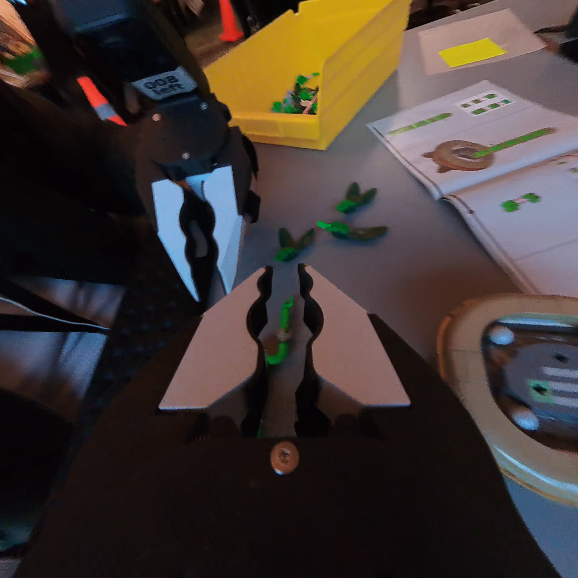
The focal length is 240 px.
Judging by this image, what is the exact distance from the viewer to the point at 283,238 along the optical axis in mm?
276

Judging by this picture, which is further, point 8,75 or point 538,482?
point 8,75

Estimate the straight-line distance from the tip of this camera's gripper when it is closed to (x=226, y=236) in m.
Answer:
0.067

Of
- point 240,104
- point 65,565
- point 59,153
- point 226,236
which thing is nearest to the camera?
point 65,565

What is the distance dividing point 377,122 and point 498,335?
361 mm

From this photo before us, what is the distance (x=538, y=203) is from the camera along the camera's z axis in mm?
212

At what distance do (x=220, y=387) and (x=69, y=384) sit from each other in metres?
0.305

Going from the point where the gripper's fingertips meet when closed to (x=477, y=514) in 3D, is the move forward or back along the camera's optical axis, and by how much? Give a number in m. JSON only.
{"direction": "back", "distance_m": 0.110}

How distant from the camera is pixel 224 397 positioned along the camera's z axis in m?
0.066

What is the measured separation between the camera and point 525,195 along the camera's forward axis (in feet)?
0.712

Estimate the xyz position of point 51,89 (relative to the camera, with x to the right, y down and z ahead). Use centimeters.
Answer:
(-190.1, -159.7, 194.4)

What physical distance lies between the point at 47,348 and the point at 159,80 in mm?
274

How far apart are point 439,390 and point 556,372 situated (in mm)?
97

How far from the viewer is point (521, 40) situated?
0.389 m

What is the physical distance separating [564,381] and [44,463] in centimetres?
38.0

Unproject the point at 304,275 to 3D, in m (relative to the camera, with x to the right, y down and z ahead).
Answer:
(0.008, -0.007, 0.123)

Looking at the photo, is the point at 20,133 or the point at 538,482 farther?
the point at 20,133

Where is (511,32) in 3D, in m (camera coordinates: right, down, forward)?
(0.376, -0.434, 0.410)

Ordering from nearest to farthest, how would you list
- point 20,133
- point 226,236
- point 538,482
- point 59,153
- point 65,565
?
point 65,565, point 538,482, point 226,236, point 20,133, point 59,153

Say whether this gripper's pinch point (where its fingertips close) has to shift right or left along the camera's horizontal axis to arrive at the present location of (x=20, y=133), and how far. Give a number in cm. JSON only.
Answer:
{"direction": "left", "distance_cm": 30.4}

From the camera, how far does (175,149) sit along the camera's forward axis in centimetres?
19.4

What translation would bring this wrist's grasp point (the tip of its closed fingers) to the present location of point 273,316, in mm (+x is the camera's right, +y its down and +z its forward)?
(-13, 39, 76)

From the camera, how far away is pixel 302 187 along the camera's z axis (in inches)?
12.75

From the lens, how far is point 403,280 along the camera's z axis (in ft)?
0.713

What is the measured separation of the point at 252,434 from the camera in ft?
0.585

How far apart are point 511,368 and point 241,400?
13.3cm
